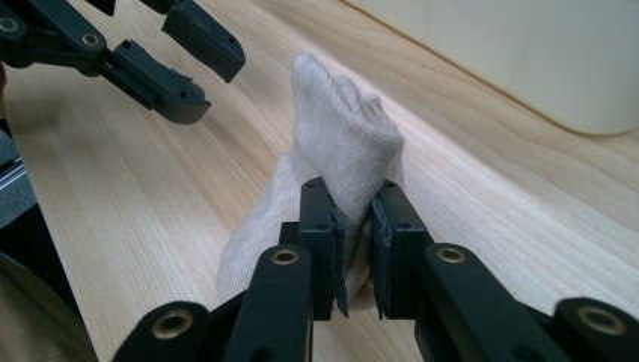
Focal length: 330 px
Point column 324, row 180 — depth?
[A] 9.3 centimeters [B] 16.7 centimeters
A
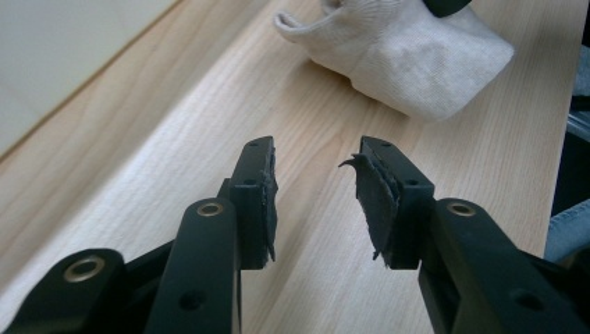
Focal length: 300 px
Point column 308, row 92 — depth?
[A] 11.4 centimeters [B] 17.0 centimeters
B
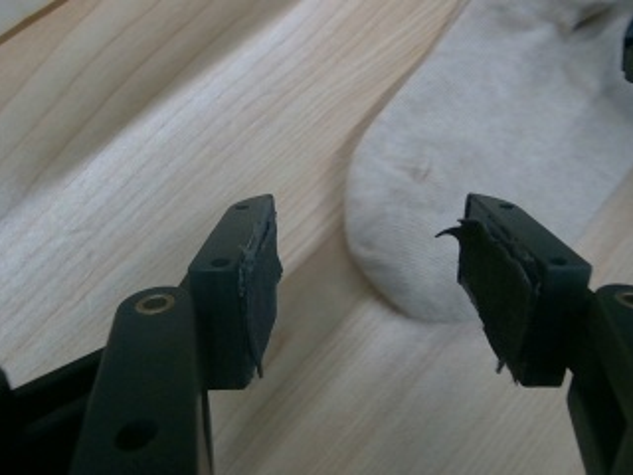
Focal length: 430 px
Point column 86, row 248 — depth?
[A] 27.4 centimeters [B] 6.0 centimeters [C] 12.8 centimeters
C
